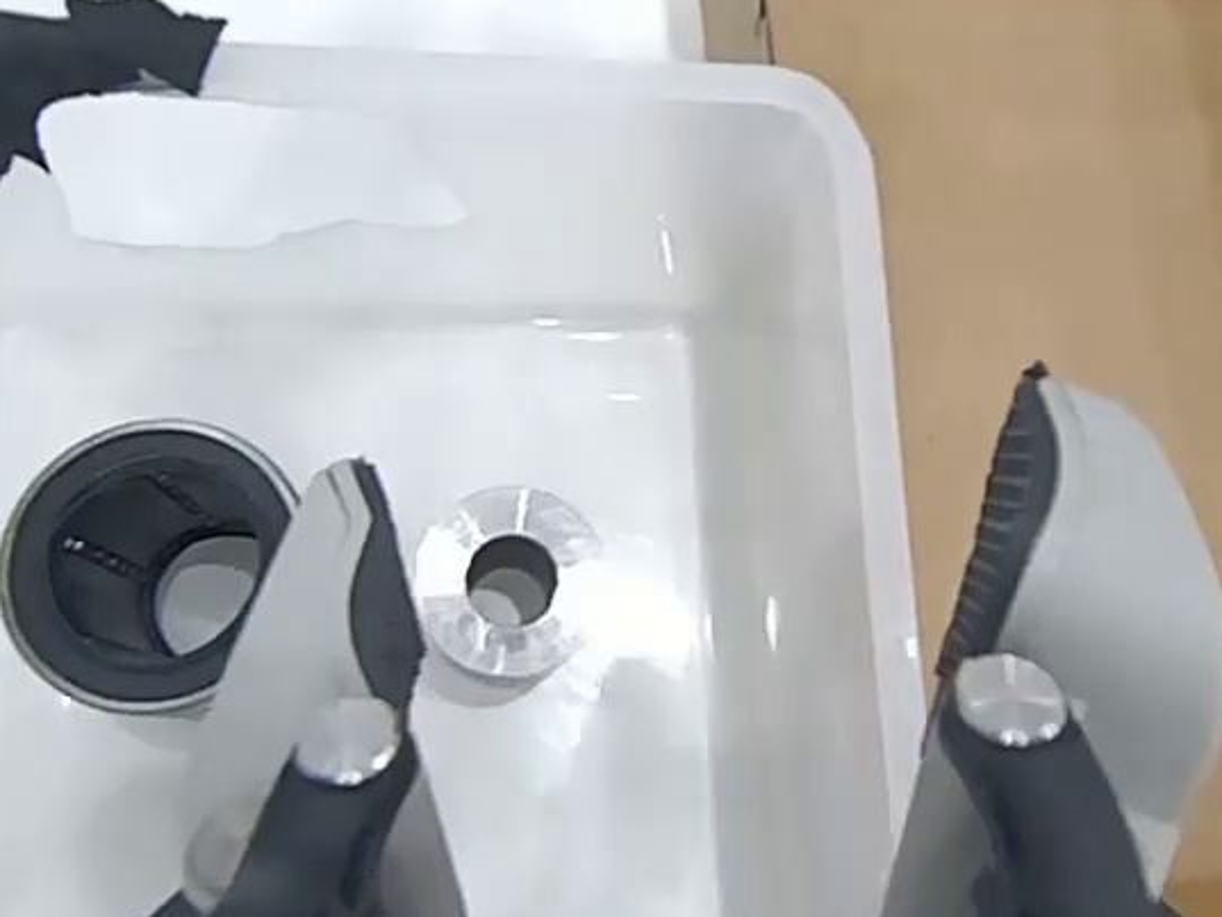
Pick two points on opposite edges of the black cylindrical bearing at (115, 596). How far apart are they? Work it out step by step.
True size ≈ 5.0 cm
Endpoints: (70, 697), (192, 425)
Size in pixels = √((192 − 70)² + (697 − 425)²) = 298 px
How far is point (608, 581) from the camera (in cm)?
27.1
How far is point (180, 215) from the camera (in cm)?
22.3
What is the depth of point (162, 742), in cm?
24.4
